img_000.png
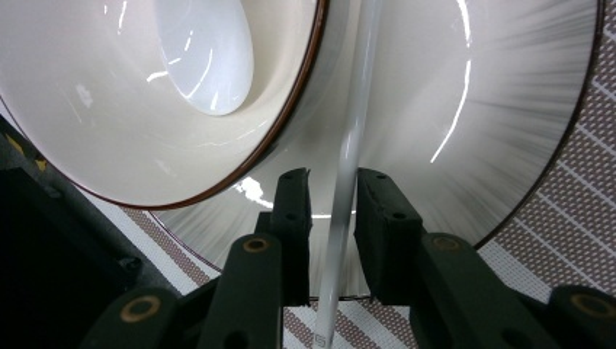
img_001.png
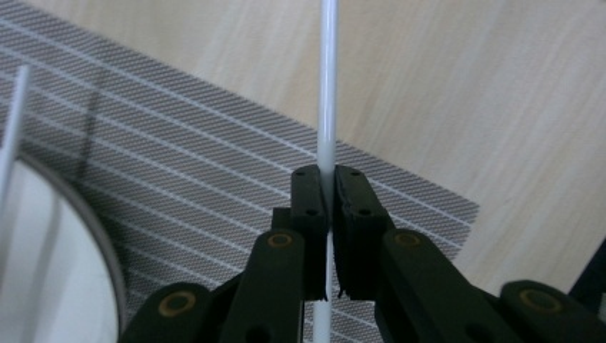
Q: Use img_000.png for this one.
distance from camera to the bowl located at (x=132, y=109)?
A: 0.122 m
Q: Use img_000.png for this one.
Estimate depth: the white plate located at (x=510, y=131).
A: 0.106 m
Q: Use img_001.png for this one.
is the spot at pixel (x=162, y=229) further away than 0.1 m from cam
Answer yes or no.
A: Yes
